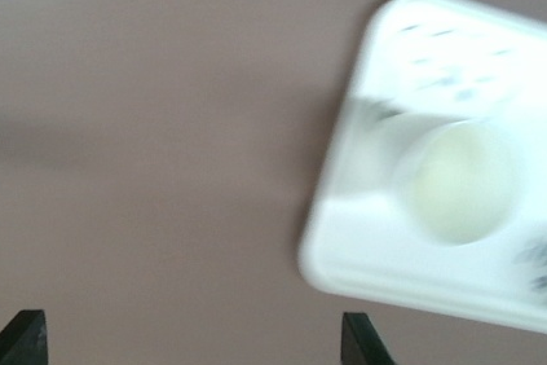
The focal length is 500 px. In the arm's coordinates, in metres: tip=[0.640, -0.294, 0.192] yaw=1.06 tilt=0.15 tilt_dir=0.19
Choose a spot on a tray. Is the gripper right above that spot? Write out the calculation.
Tray: pixel (532, 209)
Spot straight below the gripper: (183, 182)
Offset right in the picture ≈ 0.266 m
Offset up in the picture ≈ -0.033 m
Picture right, in the arm's axes = (cos(yaw), sin(yaw)) = (cos(1.06), sin(1.06)) = (0.489, 0.872)
Picture up, in the arm's axes = (-sin(yaw), cos(yaw)) = (-0.872, 0.489)
Move = offset right × picture right + offset up × picture up = 0.266 × (0.489, 0.872) + (-0.033) × (-0.872, 0.489) = (0.159, 0.216) m
Target = tip + move = (0.640, -0.294) + (0.159, 0.216) = (0.799, -0.078) m
Distance to move = √(0.159² + 0.216²) = 0.268 m
Lined up (within 0.02 m)? 0.268 ≥ 0.02, so no
